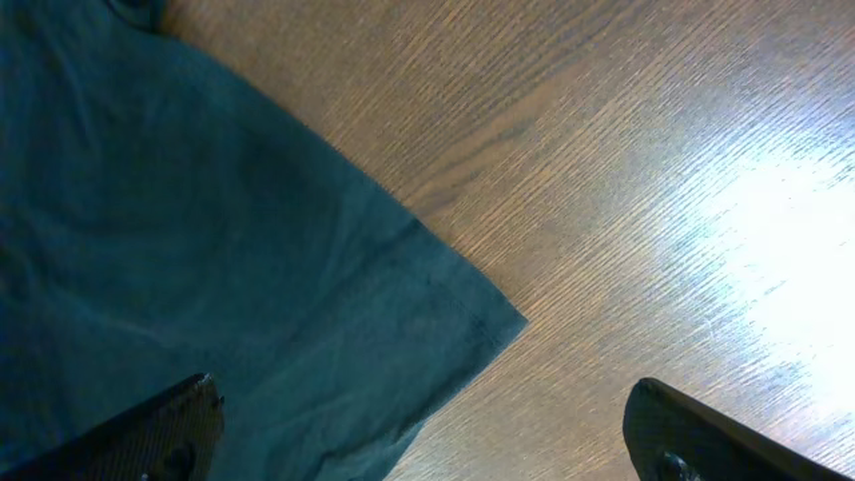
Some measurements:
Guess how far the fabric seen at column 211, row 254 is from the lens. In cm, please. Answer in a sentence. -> The distance between the lens and the fabric seen at column 211, row 254 is 27.1 centimeters.
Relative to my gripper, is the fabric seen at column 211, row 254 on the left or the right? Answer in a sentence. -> To bring the tool in line with the fabric seen at column 211, row 254, nudge it left.
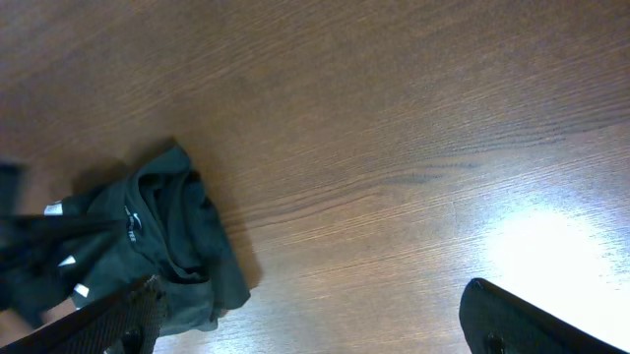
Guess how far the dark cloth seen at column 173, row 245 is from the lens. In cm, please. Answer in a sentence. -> The distance between the lens and the dark cloth seen at column 173, row 245 is 35.7 centimeters.
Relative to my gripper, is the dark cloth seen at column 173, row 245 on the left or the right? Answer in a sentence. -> To bring the tool in line with the dark cloth seen at column 173, row 245, nudge it left.
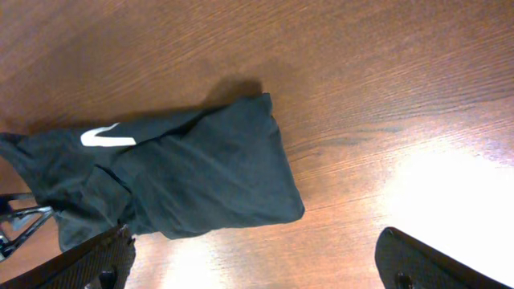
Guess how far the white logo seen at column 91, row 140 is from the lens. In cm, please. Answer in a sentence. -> The distance between the lens and the white logo seen at column 91, row 140 is 36.5 centimeters.
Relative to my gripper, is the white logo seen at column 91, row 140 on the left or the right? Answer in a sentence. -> To bring the tool in line with the white logo seen at column 91, row 140, nudge it left.
